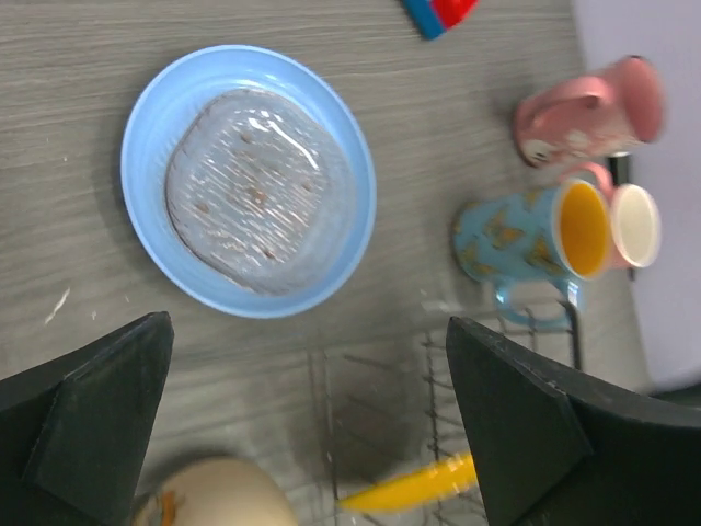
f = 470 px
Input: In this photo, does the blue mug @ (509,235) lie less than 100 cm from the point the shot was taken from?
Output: Yes.
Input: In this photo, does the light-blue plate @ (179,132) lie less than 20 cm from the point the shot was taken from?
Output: No.
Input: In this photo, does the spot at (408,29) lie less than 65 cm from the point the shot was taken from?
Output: Yes.
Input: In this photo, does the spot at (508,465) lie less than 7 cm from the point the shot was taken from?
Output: No.
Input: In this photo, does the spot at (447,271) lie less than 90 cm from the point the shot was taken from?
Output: Yes.
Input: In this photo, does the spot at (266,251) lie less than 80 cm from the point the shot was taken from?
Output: Yes.
